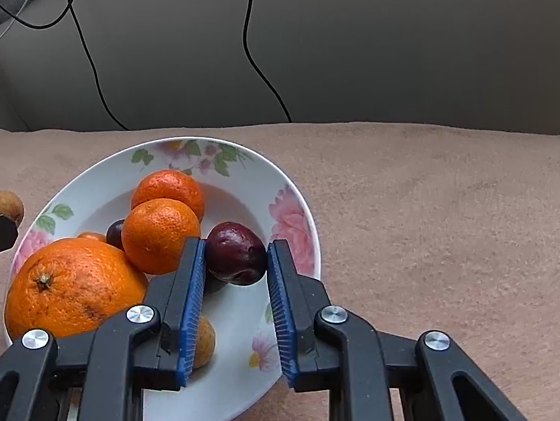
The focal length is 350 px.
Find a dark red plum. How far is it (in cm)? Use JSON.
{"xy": [235, 260], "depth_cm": 11.4}
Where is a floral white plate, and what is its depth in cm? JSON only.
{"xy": [229, 396], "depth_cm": 11.1}
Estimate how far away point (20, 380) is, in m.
0.051
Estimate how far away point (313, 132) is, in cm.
24.3
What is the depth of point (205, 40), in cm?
36.4
